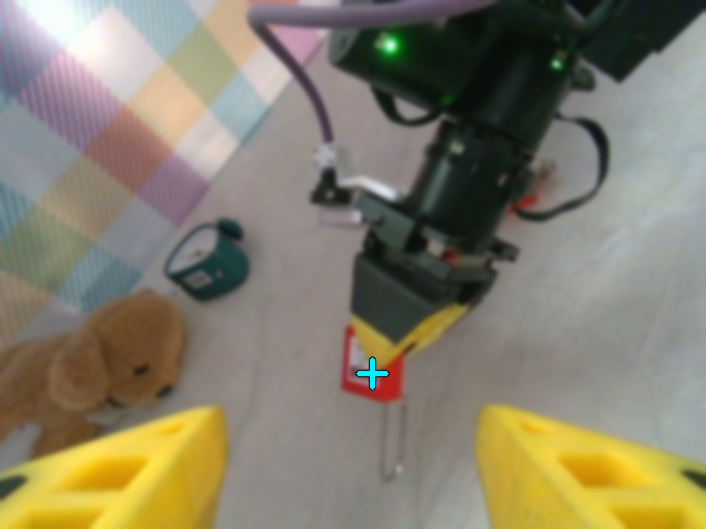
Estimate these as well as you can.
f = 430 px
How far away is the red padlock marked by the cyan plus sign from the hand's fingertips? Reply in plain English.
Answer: The red padlock marked by the cyan plus sign sits 19.3 cm from the gripper's fingertips.
